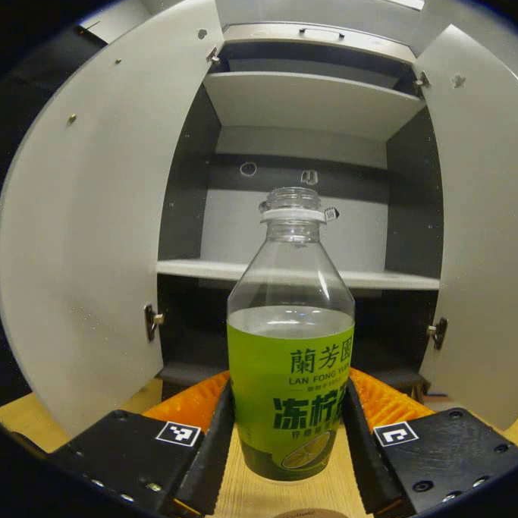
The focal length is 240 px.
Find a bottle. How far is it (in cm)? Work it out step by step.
Pixel: (292, 301)
Endpoints: (227, 334), (353, 334)
Size in pixels = 353 - 227 = 126 px
Actual size: about 5.5 cm
Distance from the camera = focal length * actual size / size in pixels = 240 * 5.5 / 126 = 10.5 cm
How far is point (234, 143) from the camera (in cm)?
56.1
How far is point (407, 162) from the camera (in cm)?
47.5
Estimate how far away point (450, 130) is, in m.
0.28
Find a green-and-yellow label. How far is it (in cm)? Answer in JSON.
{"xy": [288, 371], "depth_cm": 8.9}
